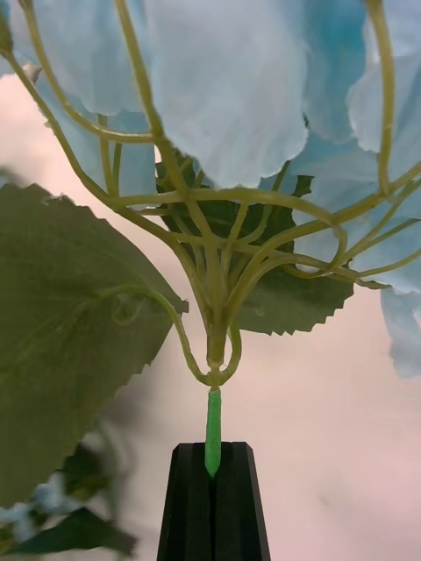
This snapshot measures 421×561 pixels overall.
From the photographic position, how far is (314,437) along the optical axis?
21.5cm

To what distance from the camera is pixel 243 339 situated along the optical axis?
0.764ft

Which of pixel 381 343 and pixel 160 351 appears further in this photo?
pixel 160 351

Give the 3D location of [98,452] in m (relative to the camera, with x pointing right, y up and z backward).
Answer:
(-0.085, -0.136, -0.272)

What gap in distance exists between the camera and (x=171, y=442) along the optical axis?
0.820ft

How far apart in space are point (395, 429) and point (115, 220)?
0.780 feet

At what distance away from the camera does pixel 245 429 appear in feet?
0.757

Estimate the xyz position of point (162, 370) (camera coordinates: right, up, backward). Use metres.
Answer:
(-0.032, -0.065, -0.254)

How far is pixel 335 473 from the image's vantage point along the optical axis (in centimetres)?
21.0

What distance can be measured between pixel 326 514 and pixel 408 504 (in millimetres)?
47

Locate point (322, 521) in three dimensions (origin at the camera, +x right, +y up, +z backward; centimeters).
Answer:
(7.2, -15.0, -21.2)

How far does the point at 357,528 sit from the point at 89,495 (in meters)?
0.188

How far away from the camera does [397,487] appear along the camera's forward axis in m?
0.198

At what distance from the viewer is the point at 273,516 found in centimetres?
22.3

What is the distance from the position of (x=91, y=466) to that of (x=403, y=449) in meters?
0.222

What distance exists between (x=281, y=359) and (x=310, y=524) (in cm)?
10.4

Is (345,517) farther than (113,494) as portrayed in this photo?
No

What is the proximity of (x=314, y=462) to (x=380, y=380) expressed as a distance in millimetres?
66

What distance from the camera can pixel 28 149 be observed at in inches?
12.12

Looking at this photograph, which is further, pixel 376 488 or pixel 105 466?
pixel 105 466

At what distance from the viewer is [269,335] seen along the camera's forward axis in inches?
8.93
